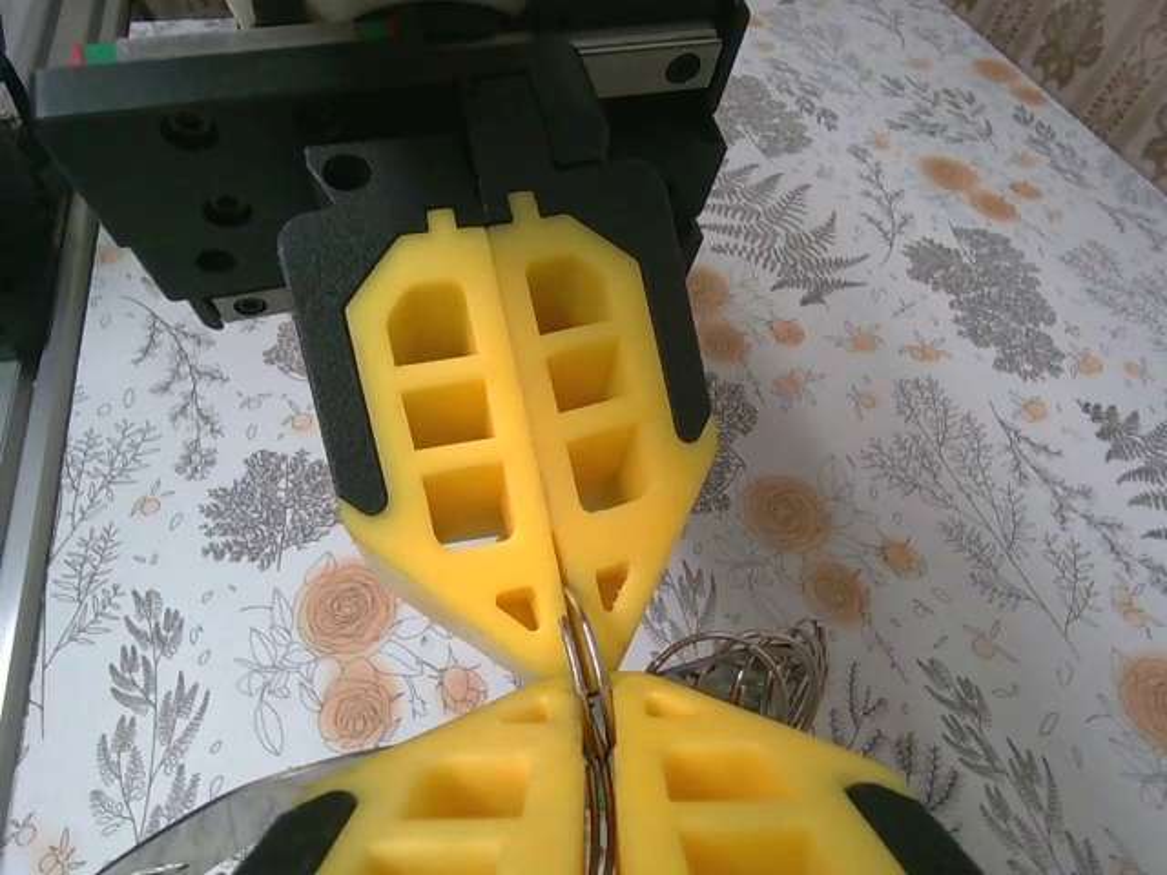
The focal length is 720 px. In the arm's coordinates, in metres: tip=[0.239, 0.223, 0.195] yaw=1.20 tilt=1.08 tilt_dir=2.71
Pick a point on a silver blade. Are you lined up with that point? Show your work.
Silver blade: at (232, 821)
Spot straight below the gripper: (534, 860)
Offset right in the picture ≈ -0.101 m
Offset up in the picture ≈ 0.010 m
Picture right, in the arm's axes = (cos(yaw), sin(yaw)) = (cos(1.20), sin(1.20)) = (0.362, 0.932)
Picture up, in the arm's axes = (-sin(yaw), cos(yaw)) = (-0.932, 0.362)
Move = offset right · picture right + offset up · picture up = -0.101 · (0.362, 0.932) + 0.010 · (-0.932, 0.362) = (-0.046, -0.091) m
New position = tip + move = (0.239, 0.223) + (-0.046, -0.091) = (0.193, 0.132) m
Length of the move = √((-0.046)² + (-0.091)²) = 0.102 m
Lined up (within 0.02 m)? 0.102 ≥ 0.02, so no
